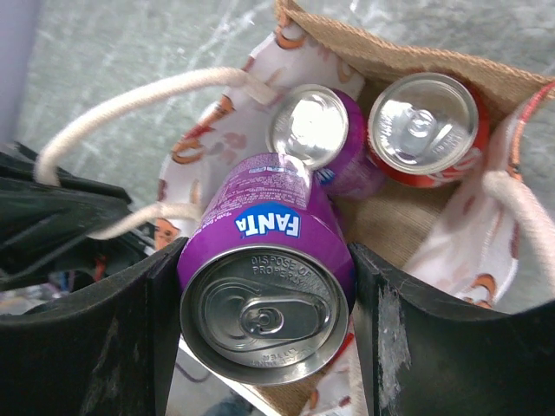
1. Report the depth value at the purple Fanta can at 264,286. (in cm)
10.7
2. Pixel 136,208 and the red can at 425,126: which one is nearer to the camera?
red can at 425,126
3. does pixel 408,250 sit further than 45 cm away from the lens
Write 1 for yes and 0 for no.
0
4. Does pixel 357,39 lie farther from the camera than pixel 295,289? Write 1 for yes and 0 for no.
1
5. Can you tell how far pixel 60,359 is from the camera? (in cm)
6.6
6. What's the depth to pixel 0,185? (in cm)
18.1
